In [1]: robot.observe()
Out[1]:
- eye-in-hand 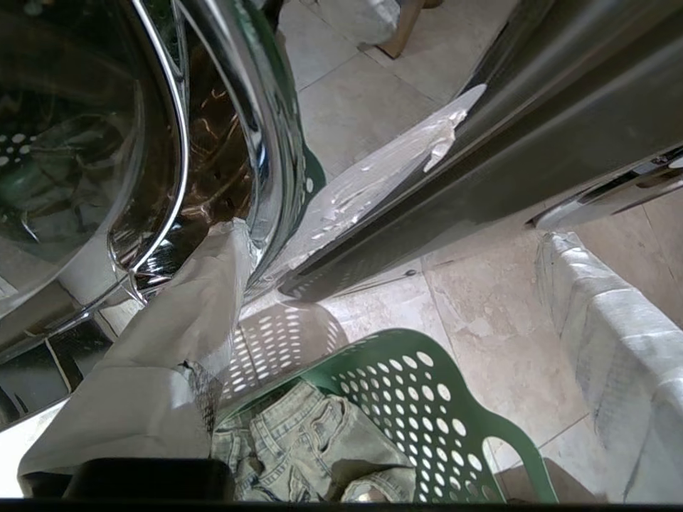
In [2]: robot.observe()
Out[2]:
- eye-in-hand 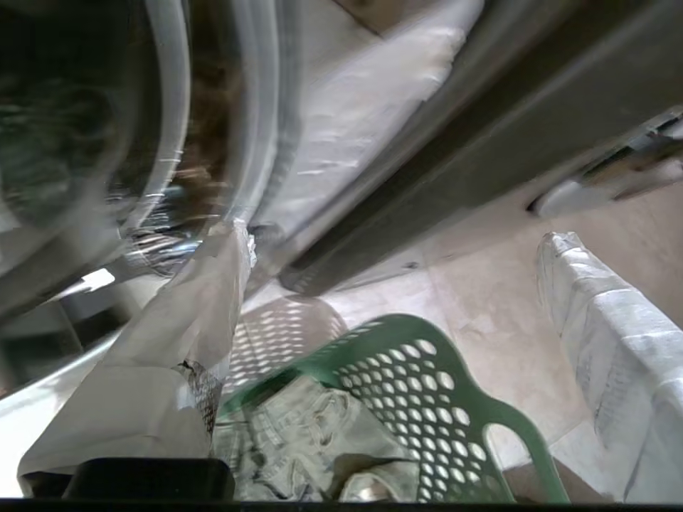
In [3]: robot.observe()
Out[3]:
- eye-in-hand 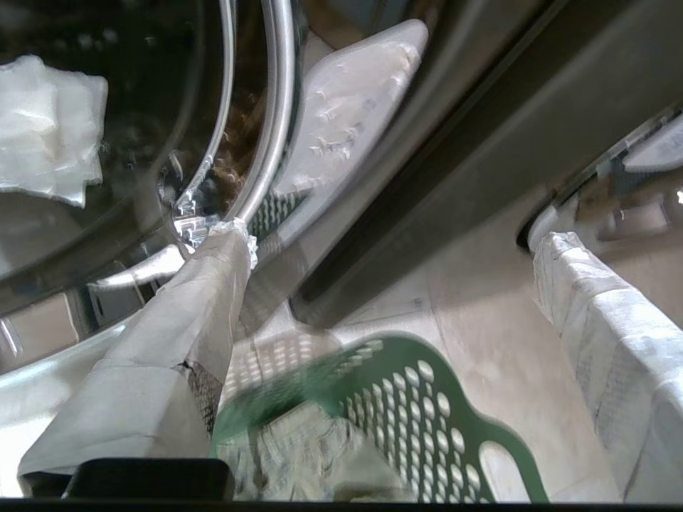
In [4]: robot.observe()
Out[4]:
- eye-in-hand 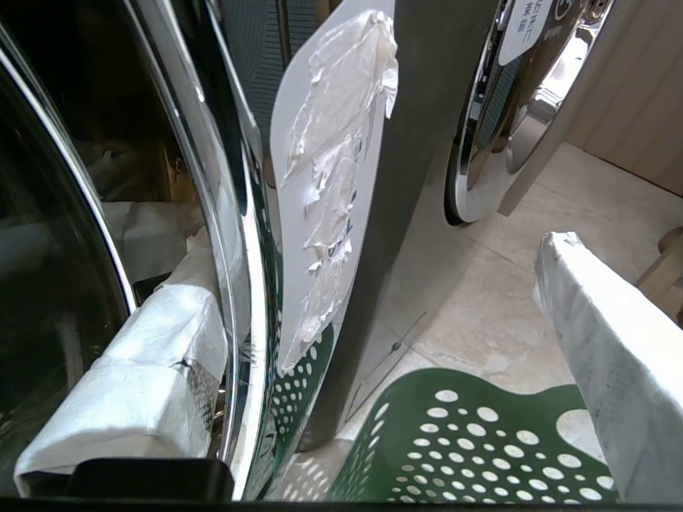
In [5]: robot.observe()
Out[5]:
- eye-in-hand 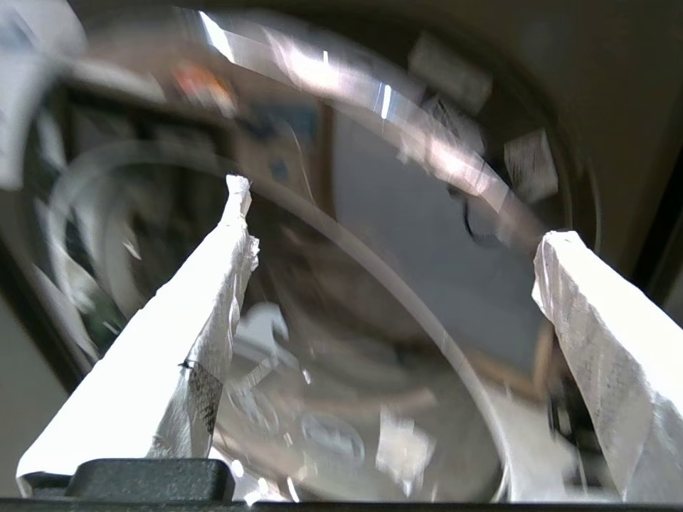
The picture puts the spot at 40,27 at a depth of 343 mm.
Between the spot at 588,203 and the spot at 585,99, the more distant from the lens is the spot at 588,203.
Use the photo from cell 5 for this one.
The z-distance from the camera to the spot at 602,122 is 368 mm.
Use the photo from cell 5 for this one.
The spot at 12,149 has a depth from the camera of 419 mm.
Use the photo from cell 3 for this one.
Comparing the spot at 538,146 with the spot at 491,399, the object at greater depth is the spot at 491,399.
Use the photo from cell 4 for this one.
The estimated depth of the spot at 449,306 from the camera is 906 mm.
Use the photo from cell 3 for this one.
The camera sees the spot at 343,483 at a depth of 611 mm.
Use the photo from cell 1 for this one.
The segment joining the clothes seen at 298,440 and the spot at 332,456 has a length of 50 mm.
